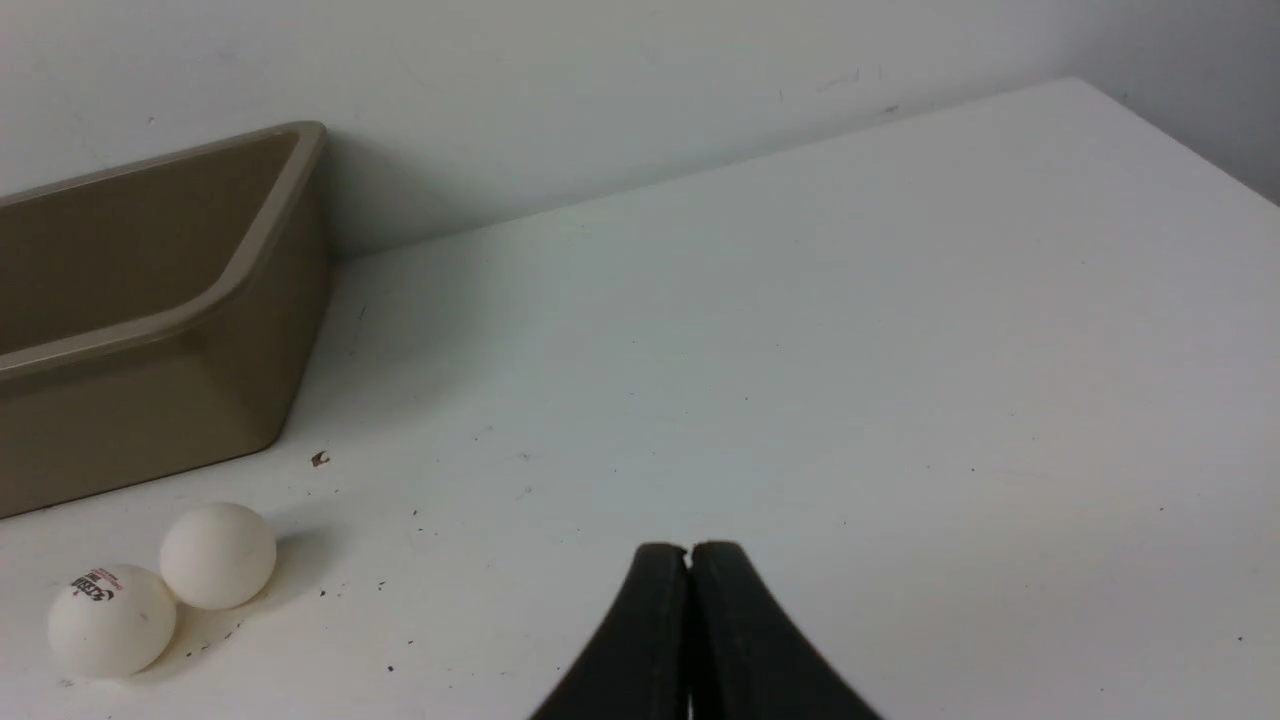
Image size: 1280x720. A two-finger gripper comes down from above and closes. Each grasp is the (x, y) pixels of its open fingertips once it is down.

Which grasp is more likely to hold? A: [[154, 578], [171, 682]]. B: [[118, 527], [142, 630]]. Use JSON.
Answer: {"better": "A", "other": "finger_hits_object"}

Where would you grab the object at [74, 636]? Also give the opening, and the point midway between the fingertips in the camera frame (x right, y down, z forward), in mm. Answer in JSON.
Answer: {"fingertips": [[62, 682], [287, 530]], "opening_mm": 90, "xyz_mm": [-182, 86, 345]}

